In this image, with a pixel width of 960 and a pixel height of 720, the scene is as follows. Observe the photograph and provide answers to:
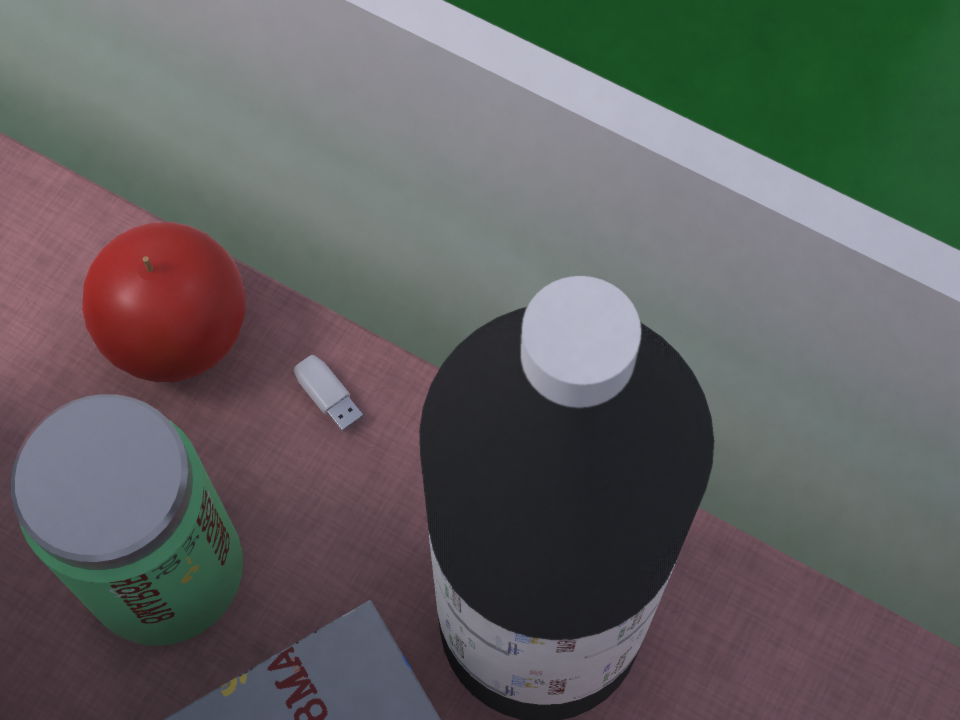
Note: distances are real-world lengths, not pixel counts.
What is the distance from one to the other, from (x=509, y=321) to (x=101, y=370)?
12.81 inches

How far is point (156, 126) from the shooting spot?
0.883 m

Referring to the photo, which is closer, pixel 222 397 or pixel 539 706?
pixel 539 706

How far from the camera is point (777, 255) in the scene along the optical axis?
0.640 m

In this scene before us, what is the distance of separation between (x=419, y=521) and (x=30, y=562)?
0.565 ft

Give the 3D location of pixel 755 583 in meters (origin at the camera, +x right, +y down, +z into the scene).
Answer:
(0.121, 0.098, 0.691)

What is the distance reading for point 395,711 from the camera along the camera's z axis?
0.602 m

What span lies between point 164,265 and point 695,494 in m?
0.306

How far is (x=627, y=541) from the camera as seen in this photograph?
0.448 m

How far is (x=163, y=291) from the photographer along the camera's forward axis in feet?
2.213

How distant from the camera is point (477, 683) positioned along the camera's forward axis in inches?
25.22

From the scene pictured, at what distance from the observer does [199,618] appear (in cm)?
66.0

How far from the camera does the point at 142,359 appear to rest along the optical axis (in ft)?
2.241

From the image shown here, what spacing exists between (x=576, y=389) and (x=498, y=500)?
0.195ft

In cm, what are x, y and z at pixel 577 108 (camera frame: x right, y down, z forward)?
(3.9, -10.1, 63.1)

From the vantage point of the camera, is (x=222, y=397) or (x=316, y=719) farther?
(x=222, y=397)

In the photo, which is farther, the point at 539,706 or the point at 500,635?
the point at 539,706
